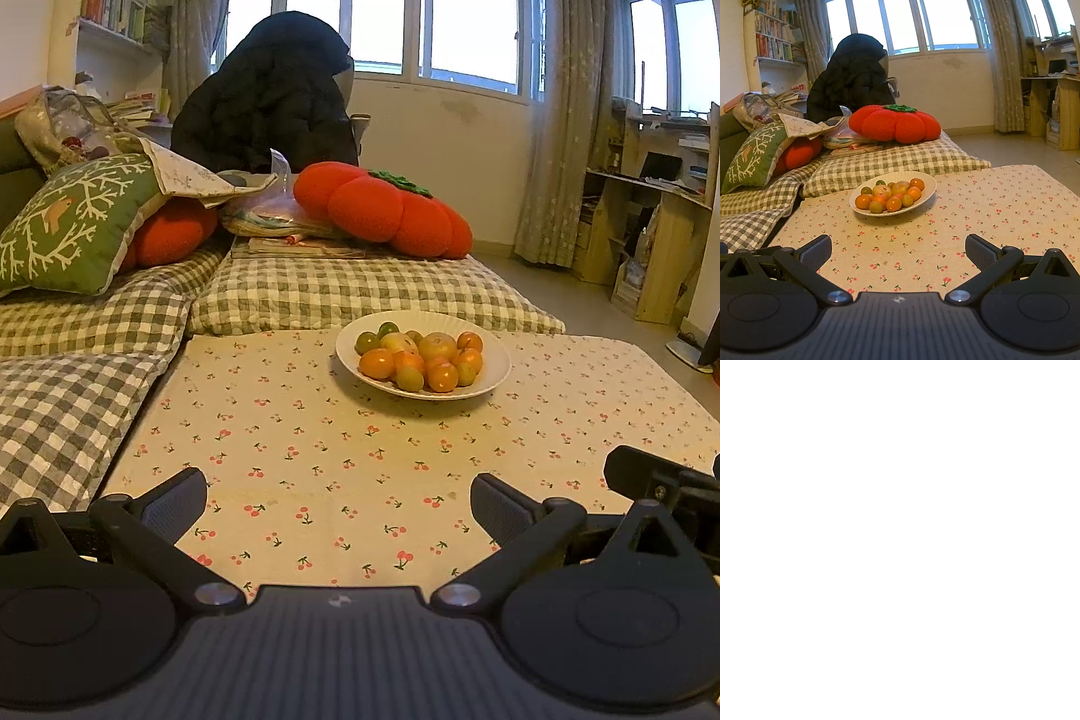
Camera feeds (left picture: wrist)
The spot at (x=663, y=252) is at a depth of 1601 millimetres.
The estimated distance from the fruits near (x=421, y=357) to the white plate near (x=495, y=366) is 96 millimetres.
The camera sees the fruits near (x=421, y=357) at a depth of 454 millimetres.
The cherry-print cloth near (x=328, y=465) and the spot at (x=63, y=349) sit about 406 millimetres from each other.
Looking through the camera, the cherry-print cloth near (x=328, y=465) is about 367 millimetres away.
